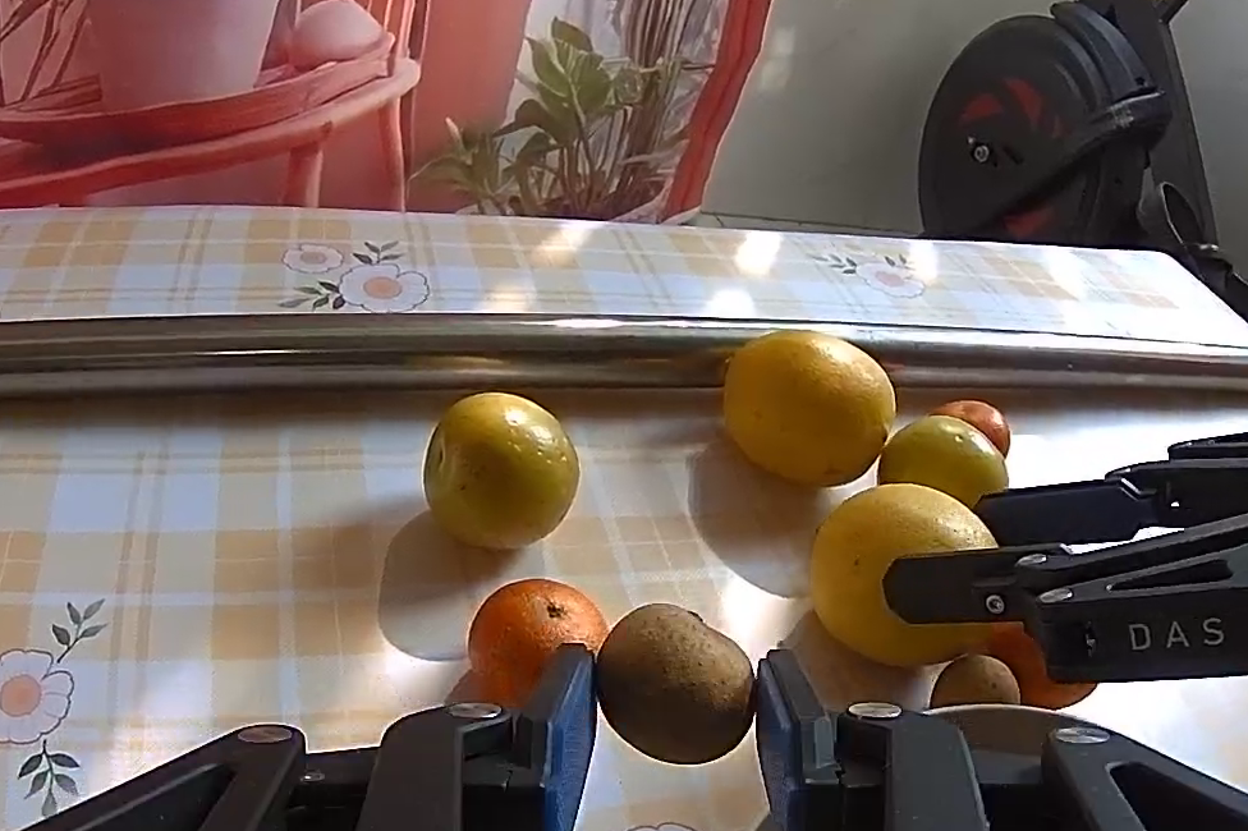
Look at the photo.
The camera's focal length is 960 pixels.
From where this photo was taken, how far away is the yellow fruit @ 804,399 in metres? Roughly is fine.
Approximately 0.32 m
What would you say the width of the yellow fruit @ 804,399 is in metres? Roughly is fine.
Approximately 0.06 m
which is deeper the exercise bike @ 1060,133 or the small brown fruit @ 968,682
The exercise bike
